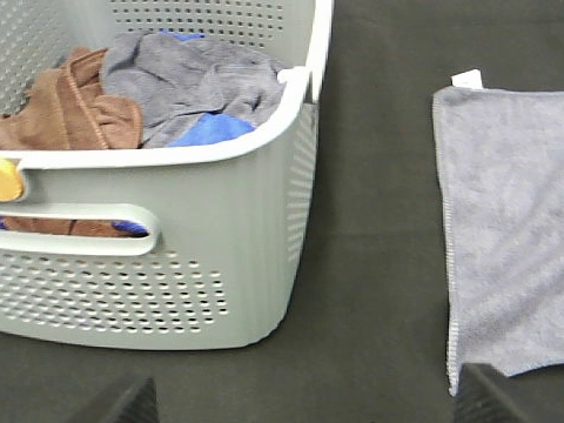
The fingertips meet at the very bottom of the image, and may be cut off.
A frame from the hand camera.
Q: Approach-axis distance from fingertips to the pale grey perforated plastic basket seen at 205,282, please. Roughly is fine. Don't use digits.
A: Two hundred two millimetres.
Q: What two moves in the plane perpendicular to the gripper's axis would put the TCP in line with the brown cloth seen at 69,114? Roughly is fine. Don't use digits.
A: One hundred seventy-nine millimetres to the left, thirteen millimetres up.
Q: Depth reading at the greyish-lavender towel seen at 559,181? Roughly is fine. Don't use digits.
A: Four hundred ninety-eight millimetres.
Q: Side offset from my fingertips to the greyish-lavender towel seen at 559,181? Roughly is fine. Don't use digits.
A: Two hundred twenty-six millimetres to the right.
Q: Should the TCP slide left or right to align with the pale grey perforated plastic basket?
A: Left.
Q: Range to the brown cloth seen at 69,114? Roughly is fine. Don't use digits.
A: Four hundred sixty-seven millimetres.
